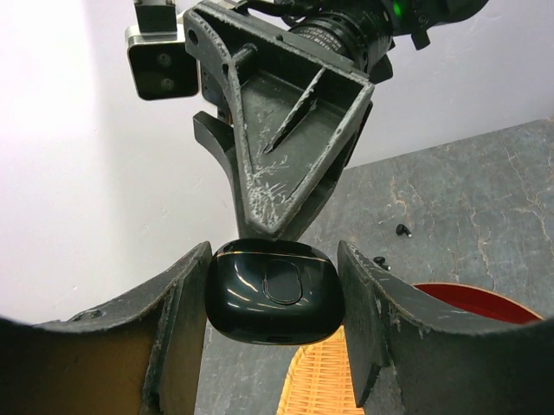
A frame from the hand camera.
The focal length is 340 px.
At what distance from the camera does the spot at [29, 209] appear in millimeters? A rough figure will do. 573 millimetres
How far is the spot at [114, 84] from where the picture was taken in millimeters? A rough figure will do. 709 millimetres
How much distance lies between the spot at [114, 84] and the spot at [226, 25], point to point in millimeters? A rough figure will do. 660 millimetres
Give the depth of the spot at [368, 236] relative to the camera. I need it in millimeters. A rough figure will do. 597 millimetres
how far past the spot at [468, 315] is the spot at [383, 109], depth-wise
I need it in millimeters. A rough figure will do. 676 millimetres
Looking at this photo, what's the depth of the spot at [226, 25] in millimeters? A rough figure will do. 162 millimetres
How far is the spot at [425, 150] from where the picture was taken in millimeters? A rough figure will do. 724 millimetres
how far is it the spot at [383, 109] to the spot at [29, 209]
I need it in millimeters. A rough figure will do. 718 millimetres
